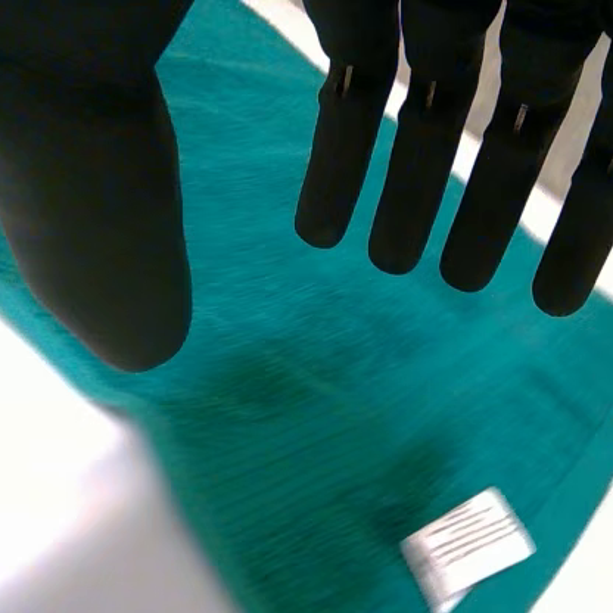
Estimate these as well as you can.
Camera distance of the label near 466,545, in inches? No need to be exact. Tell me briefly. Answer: From where the picture was taken, the label near 466,545 is about 8 inches away.
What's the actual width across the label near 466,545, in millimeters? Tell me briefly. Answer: Width-wise, the label near 466,545 comes in at 26 millimeters.
